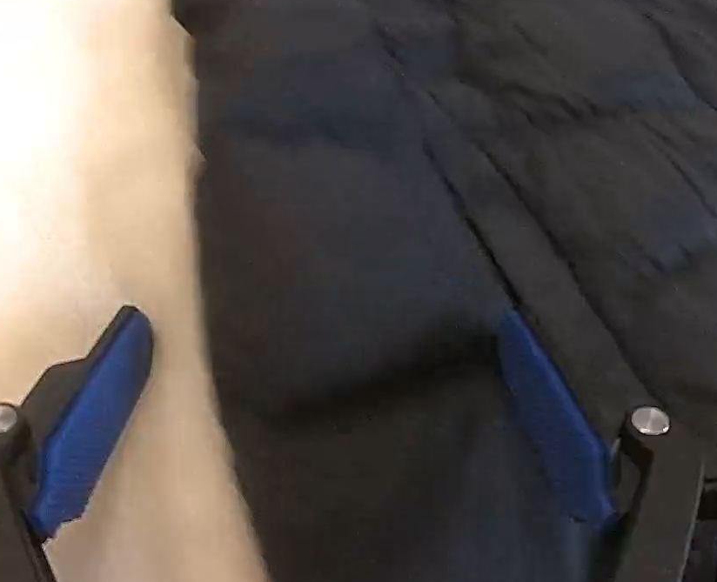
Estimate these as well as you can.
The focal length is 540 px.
Pixel <289, 343> has a depth from the camera of 10.3cm.
In this image, the depth of pixel <207, 250> is roughly 11.4cm.
The picture puts pixel <177, 292> at a depth of 11.3cm.
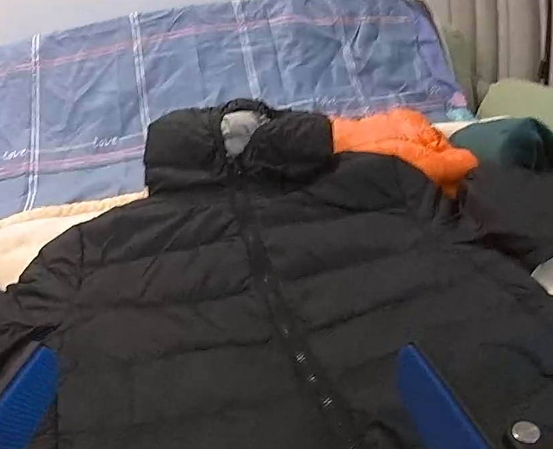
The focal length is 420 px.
Pixel <27, 1> has a depth from the camera of 101.7cm.
In this image, the depth of pixel <457, 152> is roughly 51.8cm.
The picture puts pixel <144, 13> at a depth of 107.1cm.
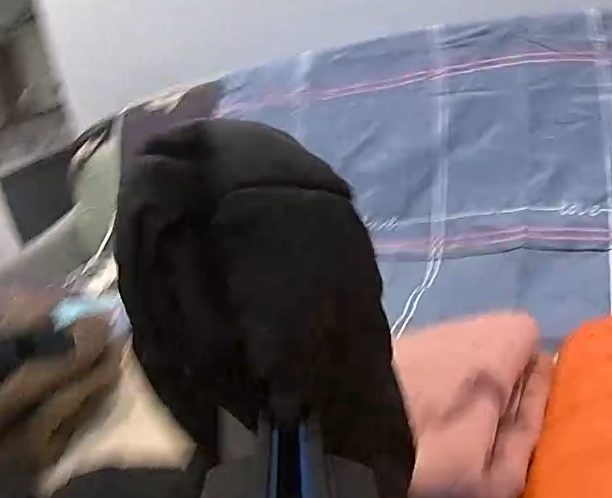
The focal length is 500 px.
Pixel <569, 257> has a depth from the camera of 68.5cm.
In this image, the depth of pixel <71, 100> is roughly 169.4cm.
The picture puts pixel <574, 170> at a depth of 72.6cm.
